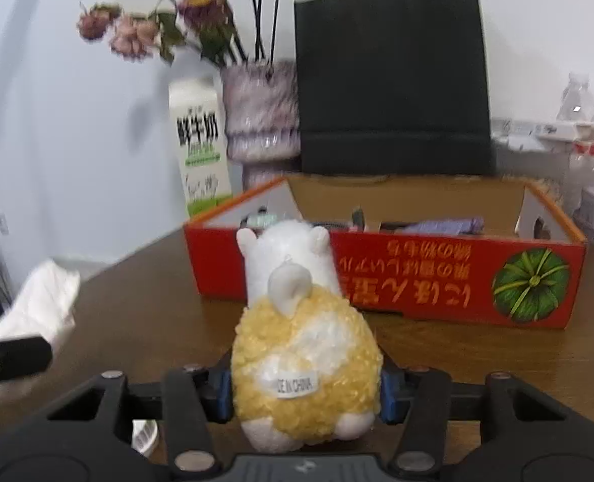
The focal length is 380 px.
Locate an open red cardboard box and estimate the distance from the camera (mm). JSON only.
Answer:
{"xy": [432, 282], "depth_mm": 253}

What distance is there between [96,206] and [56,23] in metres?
0.55

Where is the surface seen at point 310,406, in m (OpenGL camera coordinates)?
(0.004, -0.046, -0.097)

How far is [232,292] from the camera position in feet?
1.08

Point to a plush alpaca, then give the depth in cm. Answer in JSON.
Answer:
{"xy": [303, 353], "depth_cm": 10.2}

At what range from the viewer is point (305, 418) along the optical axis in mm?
96

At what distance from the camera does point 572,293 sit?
0.21m

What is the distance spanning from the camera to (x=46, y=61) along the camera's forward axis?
2.629ft

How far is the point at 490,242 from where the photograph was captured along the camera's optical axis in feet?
0.74

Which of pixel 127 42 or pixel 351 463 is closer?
pixel 351 463

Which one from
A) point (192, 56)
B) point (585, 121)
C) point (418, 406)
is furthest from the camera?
point (192, 56)

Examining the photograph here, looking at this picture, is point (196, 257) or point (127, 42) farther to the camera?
point (127, 42)

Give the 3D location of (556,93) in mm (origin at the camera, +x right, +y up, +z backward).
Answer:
(387, 230, -434)

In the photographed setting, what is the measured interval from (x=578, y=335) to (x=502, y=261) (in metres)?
0.09

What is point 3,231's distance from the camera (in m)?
1.19

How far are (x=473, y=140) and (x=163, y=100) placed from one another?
59.4cm

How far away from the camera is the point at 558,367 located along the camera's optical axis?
191mm

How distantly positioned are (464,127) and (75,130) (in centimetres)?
90.5

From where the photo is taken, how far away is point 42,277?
0.607 feet
